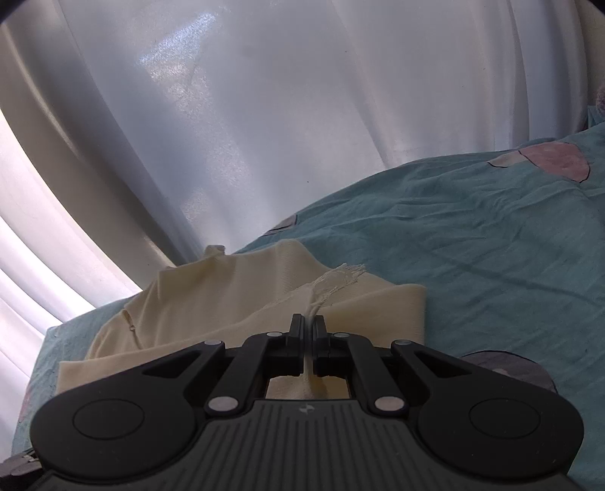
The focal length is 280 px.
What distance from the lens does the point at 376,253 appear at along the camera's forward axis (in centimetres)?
24.2

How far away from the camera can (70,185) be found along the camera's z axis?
30.1cm

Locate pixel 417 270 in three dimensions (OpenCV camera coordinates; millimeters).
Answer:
(88, 12, 214)

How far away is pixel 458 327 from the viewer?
6.59 inches

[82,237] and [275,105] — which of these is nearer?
[275,105]

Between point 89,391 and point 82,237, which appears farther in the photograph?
point 82,237

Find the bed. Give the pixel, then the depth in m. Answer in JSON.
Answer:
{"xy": [473, 264], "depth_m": 0.192}

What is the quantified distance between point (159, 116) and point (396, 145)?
32.3cm

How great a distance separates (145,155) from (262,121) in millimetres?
171

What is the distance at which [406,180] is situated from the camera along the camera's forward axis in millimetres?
315

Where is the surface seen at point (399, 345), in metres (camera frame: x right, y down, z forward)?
(0.030, 0.030, 0.086)

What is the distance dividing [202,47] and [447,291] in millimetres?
358

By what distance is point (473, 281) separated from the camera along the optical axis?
0.184 metres

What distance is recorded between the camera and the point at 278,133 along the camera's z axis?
34.4 cm

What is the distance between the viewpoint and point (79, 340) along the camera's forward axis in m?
0.395

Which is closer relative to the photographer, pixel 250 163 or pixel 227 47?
pixel 227 47

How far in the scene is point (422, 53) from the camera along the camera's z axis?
0.859 feet

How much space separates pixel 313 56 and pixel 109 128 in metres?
0.282
